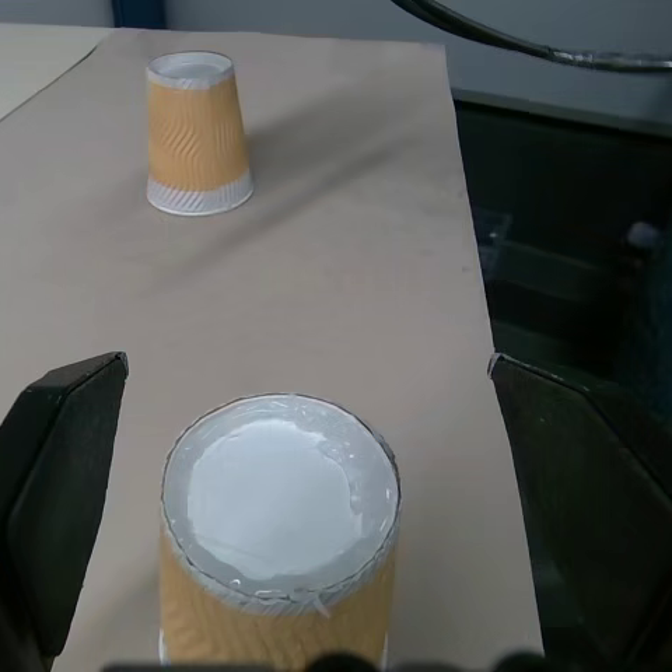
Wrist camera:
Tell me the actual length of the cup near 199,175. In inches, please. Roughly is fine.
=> The physical length of the cup near 199,175 comes to roughly 4 in.
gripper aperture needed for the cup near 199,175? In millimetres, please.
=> Side to side, the width of the cup near 199,175 is about 59 mm.
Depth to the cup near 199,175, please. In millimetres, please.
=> The distance between the lens and the cup near 199,175 is 343 mm.
